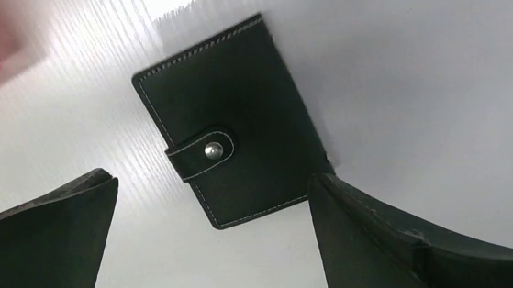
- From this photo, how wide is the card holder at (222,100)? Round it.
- Around 8 centimeters.
